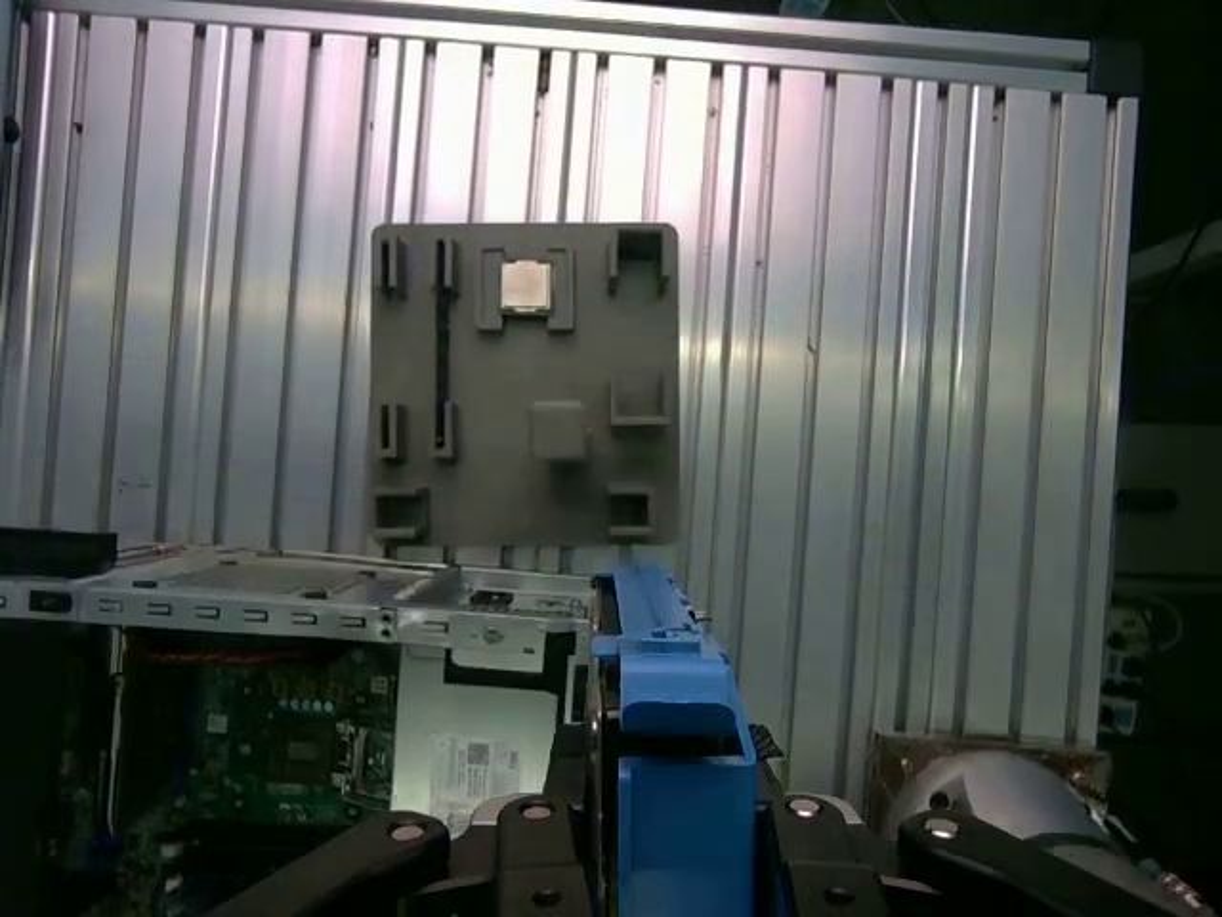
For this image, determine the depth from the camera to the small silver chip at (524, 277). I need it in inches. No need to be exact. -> 20
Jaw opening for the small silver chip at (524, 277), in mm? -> 33
